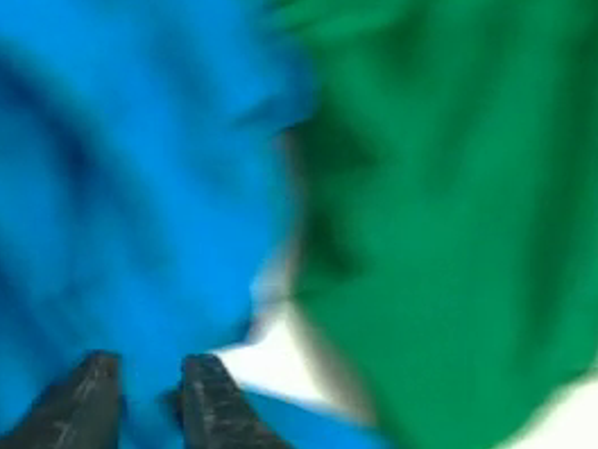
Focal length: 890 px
Estimate the real-world distance between the surface at [225, 218] and the surface at [146, 193]. (in cm) Answer: 3.3 centimeters
Estimate the real-world distance between the surface at [379, 94] and the surface at [411, 119]. (in cm) Answer: 2.1 centimeters
Estimate the real-world distance between the surface at [225, 438] and the surface at [16, 139]. (in cm) Answer: 12.7 centimeters
Guess how far the surface at [225, 218] is from the lens. (in cm) Answer: 26.1 centimeters
Where along the depth axis is the surface at [411, 119], counting from the camera? (in cm) Answer: 38.7 centimeters
Distance from camera to the surface at [146, 193]: does it exceed 40 centimeters? Reply YES or NO. Answer: NO
